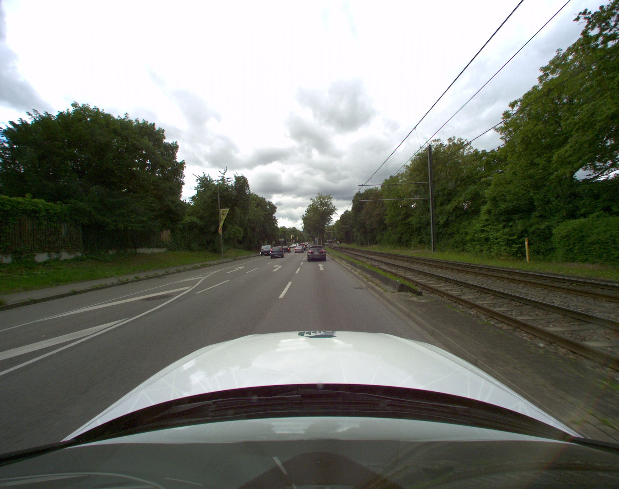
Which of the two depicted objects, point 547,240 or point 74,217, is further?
point 74,217

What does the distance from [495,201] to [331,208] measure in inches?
2005

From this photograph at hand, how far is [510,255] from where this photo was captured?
51.1 ft

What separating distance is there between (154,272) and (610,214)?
83.9ft

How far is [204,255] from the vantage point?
30.3m

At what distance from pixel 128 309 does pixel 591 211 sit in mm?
19421

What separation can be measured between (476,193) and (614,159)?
7.90 meters

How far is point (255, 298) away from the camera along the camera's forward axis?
265 inches

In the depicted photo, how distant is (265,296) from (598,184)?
16259mm

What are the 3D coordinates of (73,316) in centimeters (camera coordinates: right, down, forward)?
(-597, 179, 577)

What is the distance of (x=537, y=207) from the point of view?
13542 millimetres

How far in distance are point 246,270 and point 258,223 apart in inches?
1443

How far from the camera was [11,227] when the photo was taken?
1151 centimetres

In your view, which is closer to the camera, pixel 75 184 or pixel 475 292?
pixel 475 292

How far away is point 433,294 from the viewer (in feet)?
24.0

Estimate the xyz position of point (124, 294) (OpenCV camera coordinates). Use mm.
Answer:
(-7016, 1898, 8595)

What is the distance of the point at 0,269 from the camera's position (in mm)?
10817

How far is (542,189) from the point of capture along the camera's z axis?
13.8m

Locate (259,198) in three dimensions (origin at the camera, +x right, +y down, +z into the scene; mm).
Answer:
(-14204, -11539, 60204)

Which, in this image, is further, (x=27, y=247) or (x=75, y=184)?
(x=75, y=184)

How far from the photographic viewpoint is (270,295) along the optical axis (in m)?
7.04

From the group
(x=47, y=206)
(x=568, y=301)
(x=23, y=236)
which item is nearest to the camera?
(x=568, y=301)

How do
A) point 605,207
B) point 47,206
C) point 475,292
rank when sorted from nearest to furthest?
point 475,292
point 605,207
point 47,206
